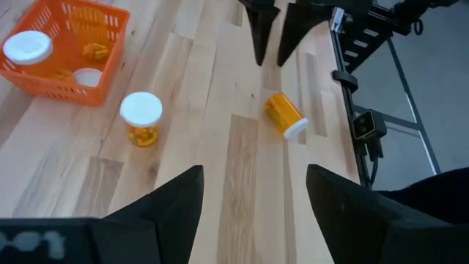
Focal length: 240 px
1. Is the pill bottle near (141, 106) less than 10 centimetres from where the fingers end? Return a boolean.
False
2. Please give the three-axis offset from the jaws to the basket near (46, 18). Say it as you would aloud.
Twenty-seven centimetres to the left / nine centimetres up / twenty-six centimetres forward
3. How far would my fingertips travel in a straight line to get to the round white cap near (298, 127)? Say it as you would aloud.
Twenty-eight centimetres
